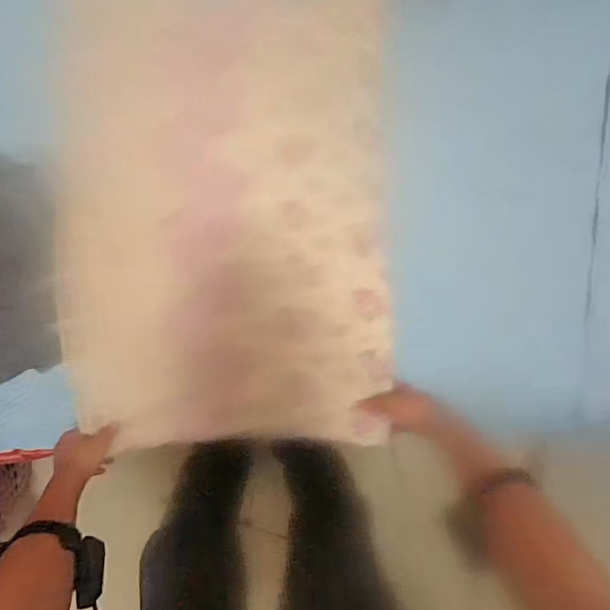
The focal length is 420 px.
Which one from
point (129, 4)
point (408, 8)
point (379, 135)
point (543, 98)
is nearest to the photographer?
point (129, 4)

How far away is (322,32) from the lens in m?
0.632

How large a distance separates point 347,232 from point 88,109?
1.380 feet

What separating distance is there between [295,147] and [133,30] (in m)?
0.276

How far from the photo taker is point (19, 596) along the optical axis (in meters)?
0.334

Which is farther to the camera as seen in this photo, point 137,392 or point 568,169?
point 568,169

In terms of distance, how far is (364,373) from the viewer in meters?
0.680

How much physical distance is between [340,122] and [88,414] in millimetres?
595

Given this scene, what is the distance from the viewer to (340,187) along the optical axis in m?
0.678

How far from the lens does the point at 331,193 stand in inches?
26.78

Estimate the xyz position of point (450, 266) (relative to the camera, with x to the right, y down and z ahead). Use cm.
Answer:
(32.4, -8.5, 102.5)

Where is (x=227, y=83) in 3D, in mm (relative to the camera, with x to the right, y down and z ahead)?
(-120, -332, 646)

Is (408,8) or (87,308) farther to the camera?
(408,8)

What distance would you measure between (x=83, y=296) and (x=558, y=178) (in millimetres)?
899

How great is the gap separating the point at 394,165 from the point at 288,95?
1.128 feet

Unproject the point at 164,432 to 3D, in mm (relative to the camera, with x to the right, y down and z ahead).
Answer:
(-239, 216, 683)

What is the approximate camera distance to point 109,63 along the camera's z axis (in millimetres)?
584

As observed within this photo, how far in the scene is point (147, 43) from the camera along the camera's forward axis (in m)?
0.598

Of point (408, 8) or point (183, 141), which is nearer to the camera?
point (183, 141)

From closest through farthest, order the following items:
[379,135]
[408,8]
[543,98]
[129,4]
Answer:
[129,4] < [379,135] < [408,8] < [543,98]

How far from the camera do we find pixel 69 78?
561 millimetres

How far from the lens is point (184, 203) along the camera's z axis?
667 mm

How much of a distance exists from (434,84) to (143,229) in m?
0.624
